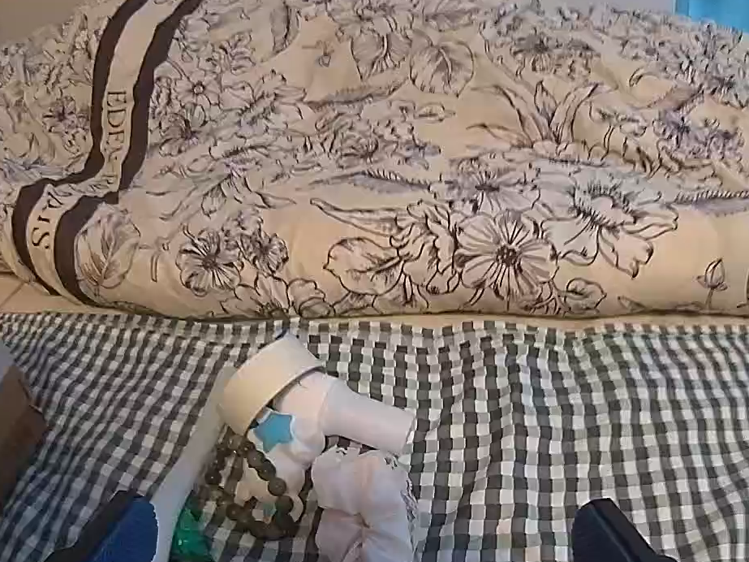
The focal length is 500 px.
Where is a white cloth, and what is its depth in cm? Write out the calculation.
Position in the image: (364, 494)
Edge pixels: (318, 525), (413, 521)
Apparent size = √((413 - 318)² + (525 - 521)²) = 95 px
Physical size ≈ 5.5 cm
Depth = focal length · physical size / apparent size = 500 · 5.5 / 95 = 28.9 cm
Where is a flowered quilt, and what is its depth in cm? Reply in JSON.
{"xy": [346, 150], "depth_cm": 53.2}
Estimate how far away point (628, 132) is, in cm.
45.7
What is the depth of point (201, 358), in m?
0.440
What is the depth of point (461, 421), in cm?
34.9
